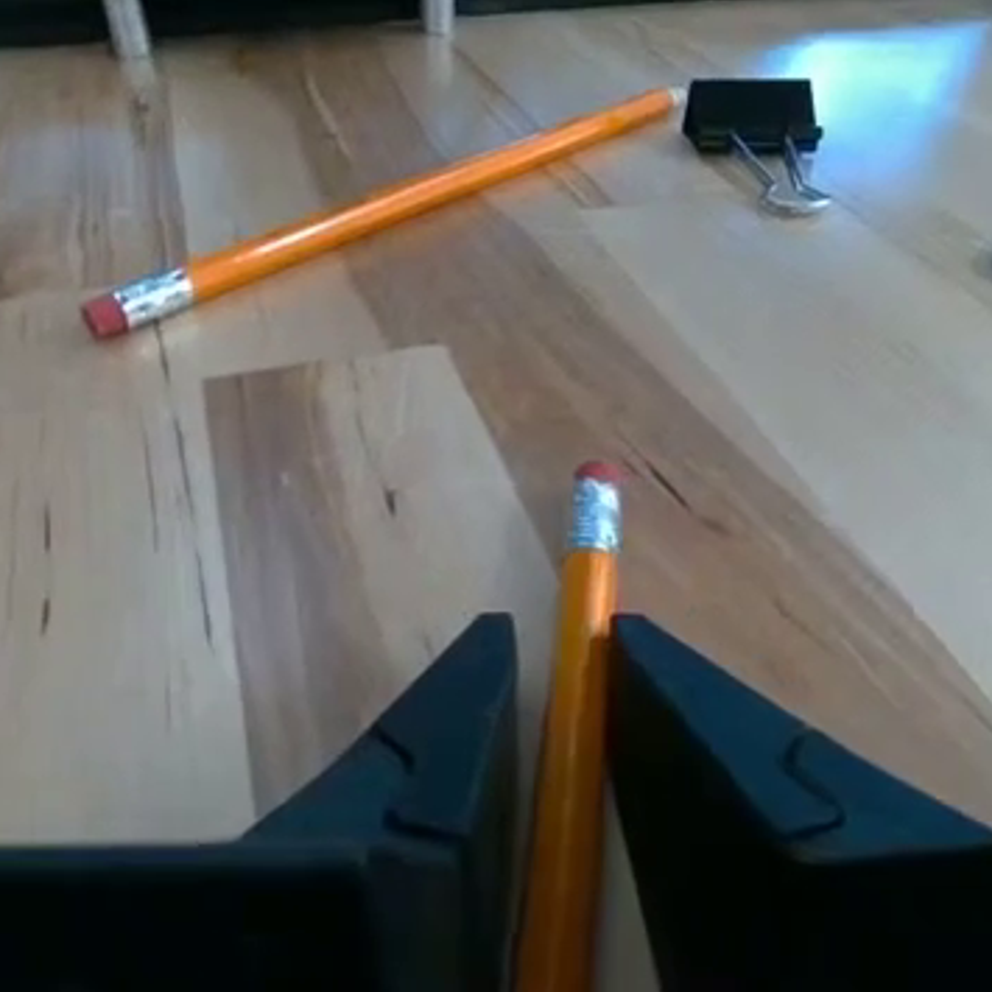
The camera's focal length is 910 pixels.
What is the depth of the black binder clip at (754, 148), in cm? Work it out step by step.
True size ≈ 3.7 cm
Opposite edges: (694, 148), (817, 148)
Apparent size = 817 − 694 = 123 px
Distance = focal length × true size ÷ apparent size = 910 × 3.7 ÷ 123 = 27.4 cm
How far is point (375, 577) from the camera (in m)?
0.14
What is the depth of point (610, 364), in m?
0.18
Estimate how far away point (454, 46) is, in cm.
36.1
